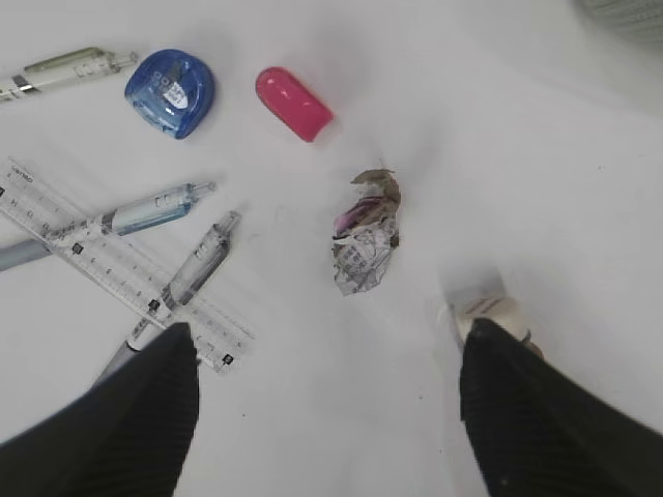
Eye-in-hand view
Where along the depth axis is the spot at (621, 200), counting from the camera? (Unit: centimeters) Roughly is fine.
roughly 27 cm
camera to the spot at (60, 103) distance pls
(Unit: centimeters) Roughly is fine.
roughly 27 cm
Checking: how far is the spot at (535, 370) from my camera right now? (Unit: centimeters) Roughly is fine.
roughly 9 cm
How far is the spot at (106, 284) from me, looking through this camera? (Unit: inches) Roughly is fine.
roughly 11 in
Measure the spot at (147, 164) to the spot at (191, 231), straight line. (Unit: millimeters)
roughly 43 mm
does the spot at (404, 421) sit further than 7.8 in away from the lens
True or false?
true
